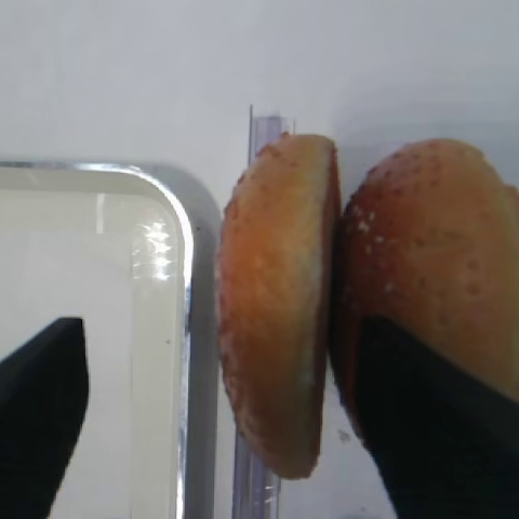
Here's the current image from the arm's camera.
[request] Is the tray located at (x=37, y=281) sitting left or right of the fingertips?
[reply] left
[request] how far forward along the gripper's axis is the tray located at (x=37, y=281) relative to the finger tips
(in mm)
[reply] 100
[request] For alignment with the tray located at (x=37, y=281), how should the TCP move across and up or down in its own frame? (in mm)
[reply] left 79 and down 30
